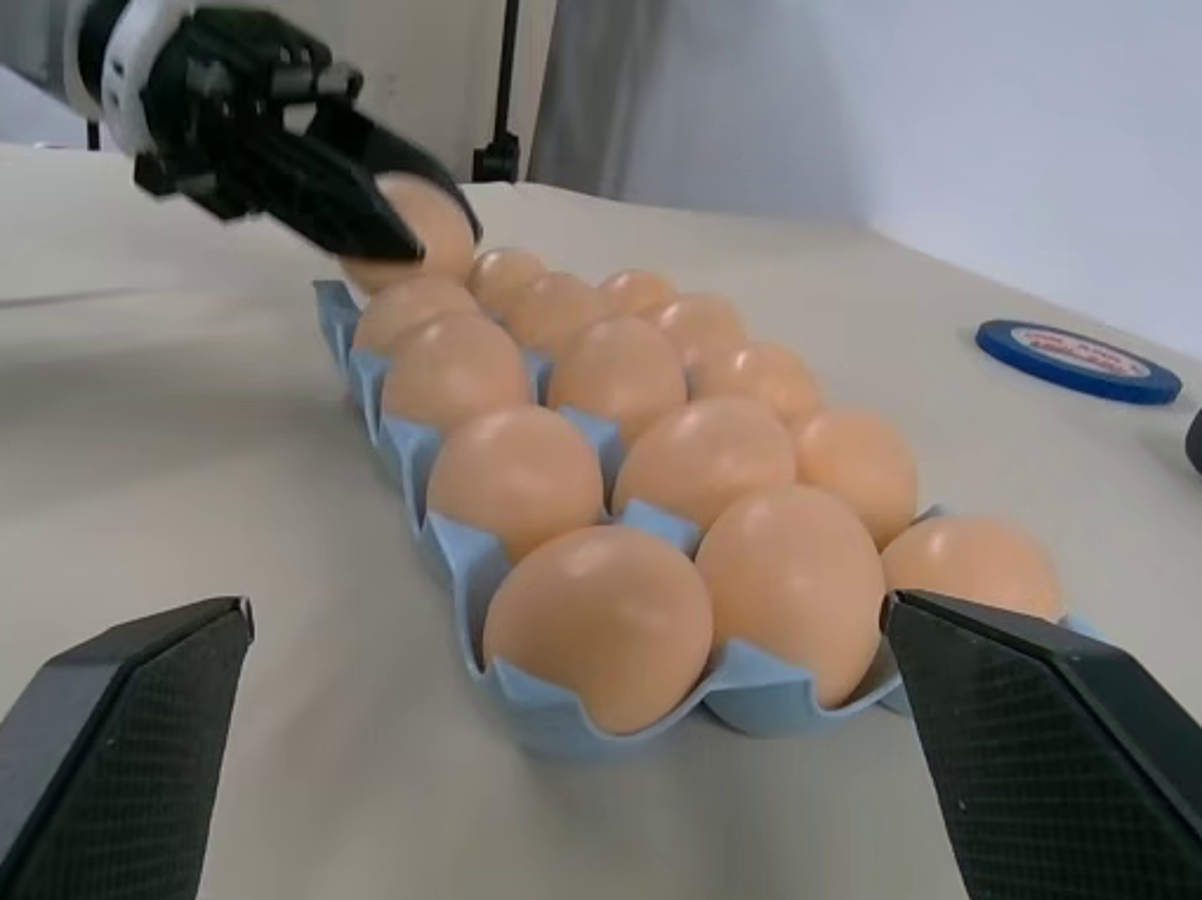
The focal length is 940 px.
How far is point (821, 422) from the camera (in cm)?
23.8
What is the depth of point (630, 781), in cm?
18.4
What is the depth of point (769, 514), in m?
0.190
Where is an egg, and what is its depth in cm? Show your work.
Location: (599, 616)
Edge pixels: (517, 568), (701, 674)
Apparent size = sqrt((701 - 517)^2 + (674 - 568)^2) = 212 px
Actual size ≈ 3.9 cm
Depth = focal length * actual size / apparent size = 940 * 3.9 / 212 = 17.3 cm
